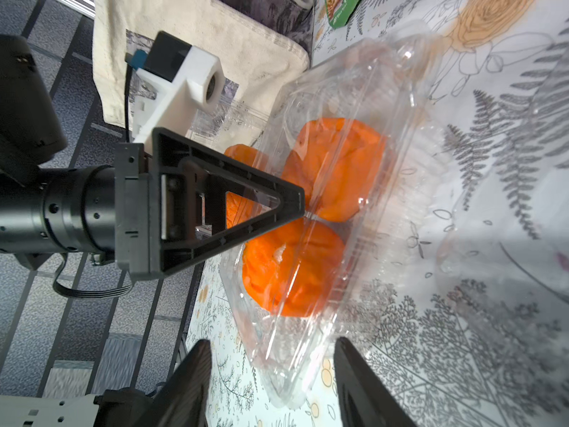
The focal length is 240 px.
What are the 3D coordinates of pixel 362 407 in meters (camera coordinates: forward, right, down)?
(0.069, 0.022, 0.051)

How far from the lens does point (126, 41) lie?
0.327 m

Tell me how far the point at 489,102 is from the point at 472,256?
7.4cm

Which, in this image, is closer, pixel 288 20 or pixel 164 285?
pixel 288 20

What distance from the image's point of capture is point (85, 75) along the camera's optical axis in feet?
1.892

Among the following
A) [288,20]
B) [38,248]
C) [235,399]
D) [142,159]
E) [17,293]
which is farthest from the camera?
[17,293]

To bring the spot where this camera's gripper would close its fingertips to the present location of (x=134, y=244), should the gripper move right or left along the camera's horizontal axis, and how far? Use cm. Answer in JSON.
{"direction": "left", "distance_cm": 6.3}

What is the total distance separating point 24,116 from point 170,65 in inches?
3.46

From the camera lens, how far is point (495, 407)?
9.7 cm

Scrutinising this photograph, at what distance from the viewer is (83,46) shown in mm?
583

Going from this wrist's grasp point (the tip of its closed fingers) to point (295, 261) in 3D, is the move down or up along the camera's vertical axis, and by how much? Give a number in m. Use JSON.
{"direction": "up", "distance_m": 0.023}

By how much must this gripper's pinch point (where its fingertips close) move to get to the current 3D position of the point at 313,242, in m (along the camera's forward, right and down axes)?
(0.057, 0.024, -0.034)

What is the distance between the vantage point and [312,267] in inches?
5.96

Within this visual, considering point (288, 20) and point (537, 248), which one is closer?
point (537, 248)

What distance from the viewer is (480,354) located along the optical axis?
105 millimetres

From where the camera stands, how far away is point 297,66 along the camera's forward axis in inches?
13.77

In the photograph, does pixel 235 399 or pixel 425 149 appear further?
pixel 235 399

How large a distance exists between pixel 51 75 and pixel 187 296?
614 millimetres

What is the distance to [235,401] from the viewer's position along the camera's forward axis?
277mm

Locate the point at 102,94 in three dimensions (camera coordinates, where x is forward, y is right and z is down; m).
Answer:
(0.397, -0.318, -0.193)

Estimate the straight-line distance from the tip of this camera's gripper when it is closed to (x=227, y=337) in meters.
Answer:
0.294

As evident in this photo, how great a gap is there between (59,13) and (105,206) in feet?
2.547

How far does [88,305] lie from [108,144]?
14.69 inches

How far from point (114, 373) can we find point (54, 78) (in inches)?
26.97

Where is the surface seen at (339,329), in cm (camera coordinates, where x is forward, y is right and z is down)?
(17.3, 3.8, 7.7)

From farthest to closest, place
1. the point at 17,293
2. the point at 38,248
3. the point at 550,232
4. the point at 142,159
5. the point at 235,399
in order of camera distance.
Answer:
the point at 17,293
the point at 235,399
the point at 38,248
the point at 142,159
the point at 550,232

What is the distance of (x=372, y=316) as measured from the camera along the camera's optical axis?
153 mm
